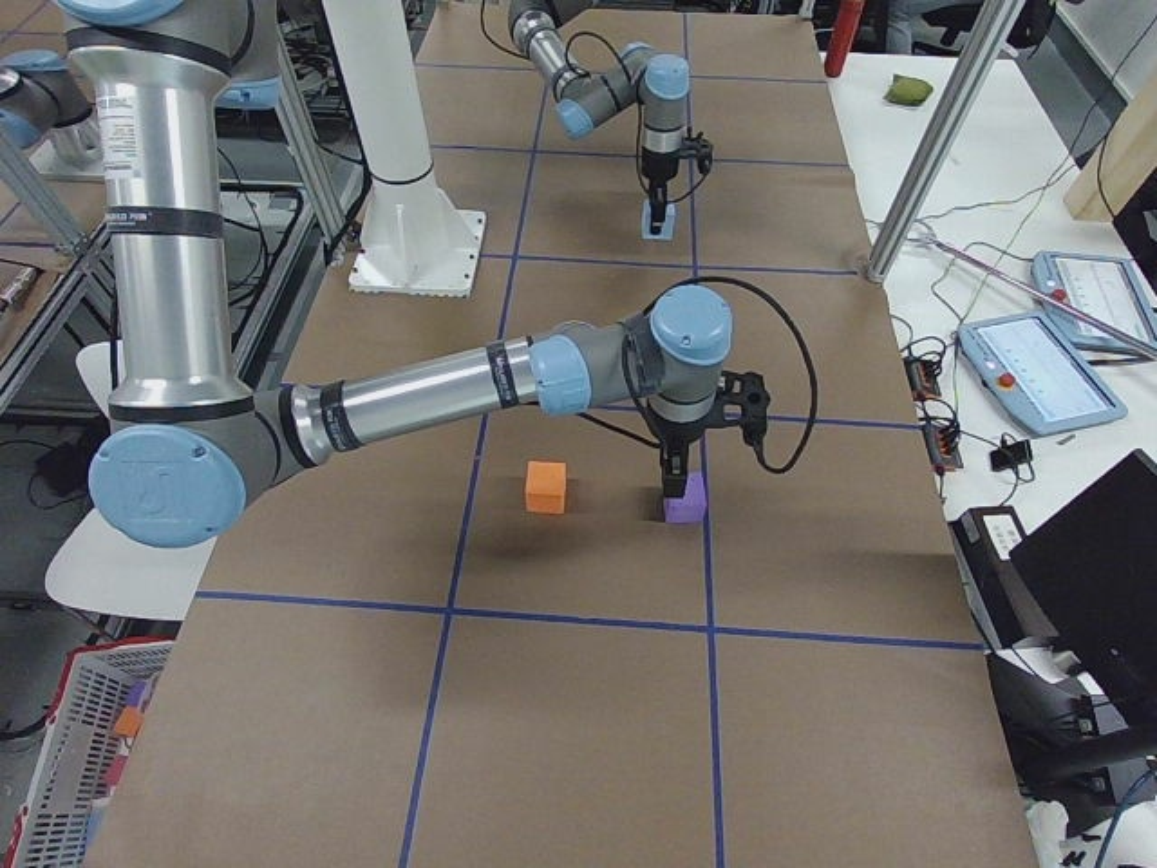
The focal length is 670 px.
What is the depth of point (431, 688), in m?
0.96
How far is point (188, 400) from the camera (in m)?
0.57
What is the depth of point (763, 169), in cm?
166.2
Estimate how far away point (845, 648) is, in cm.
98.8
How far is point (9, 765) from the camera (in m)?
1.54
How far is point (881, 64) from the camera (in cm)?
217.3
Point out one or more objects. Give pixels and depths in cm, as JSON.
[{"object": "red cylinder object", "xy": [846, 26], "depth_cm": 199.3}, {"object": "green cloth pouch", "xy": [904, 89], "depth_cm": 201.8}, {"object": "black monitor", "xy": [1091, 568], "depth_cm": 86.9}, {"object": "wooden board", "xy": [1121, 163], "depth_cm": 159.7}, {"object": "reacher grabber stick", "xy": [922, 232], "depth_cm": 168.0}, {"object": "white red plastic basket", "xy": [103, 693], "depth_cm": 166.2}]
